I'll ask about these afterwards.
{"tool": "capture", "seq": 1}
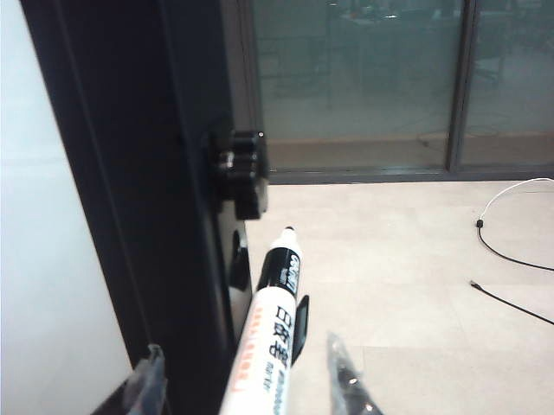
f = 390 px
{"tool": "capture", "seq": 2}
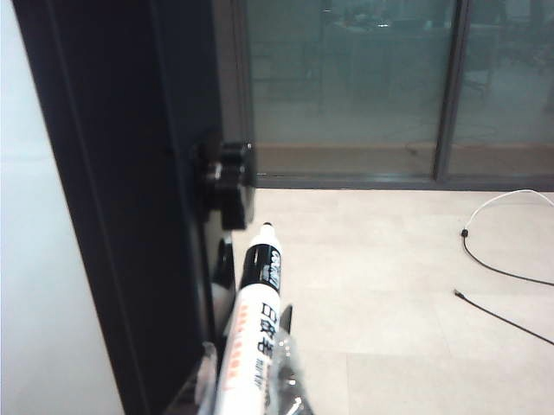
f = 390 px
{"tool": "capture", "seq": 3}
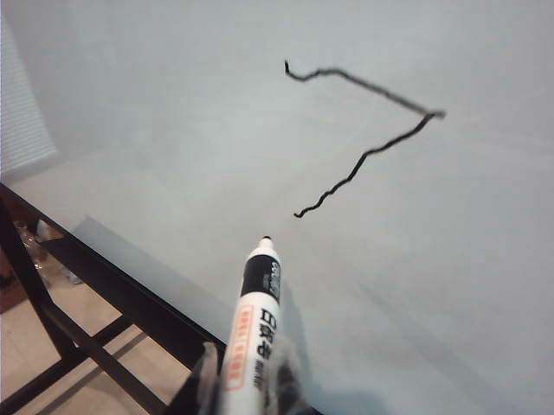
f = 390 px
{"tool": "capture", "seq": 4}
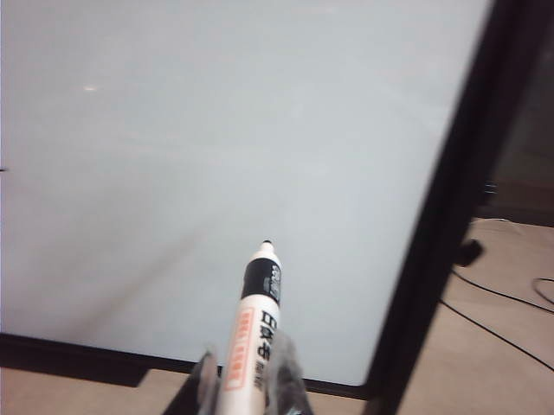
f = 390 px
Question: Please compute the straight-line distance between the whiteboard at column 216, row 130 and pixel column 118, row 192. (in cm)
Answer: 10.1

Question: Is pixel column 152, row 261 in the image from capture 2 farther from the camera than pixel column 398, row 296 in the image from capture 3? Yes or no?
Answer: No.

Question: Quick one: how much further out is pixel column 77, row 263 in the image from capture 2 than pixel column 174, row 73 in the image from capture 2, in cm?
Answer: 3.3

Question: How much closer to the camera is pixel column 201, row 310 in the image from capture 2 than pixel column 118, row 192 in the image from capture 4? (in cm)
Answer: 22.4

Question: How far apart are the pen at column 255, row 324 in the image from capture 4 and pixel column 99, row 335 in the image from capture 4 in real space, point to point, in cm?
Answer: 34.5

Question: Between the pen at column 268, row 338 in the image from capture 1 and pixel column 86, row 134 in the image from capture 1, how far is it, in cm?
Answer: 6.7

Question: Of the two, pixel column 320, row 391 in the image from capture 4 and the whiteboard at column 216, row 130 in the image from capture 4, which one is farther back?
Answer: pixel column 320, row 391 in the image from capture 4

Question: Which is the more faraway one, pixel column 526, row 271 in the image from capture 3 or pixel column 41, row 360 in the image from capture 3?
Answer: pixel column 41, row 360 in the image from capture 3

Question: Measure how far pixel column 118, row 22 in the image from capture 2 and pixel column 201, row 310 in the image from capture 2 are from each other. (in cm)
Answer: 6.6

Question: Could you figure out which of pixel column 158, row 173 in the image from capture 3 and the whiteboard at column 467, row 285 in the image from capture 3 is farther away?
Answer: pixel column 158, row 173 in the image from capture 3

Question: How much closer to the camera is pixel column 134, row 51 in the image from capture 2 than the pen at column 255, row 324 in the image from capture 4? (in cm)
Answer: 3.1

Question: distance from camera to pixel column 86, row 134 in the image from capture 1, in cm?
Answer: 8.2

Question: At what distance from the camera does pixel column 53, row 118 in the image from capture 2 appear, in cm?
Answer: 8.5

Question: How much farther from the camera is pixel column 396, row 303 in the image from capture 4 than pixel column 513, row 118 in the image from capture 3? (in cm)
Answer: 20.9

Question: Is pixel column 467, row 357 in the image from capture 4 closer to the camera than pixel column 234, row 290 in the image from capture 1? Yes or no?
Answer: No.

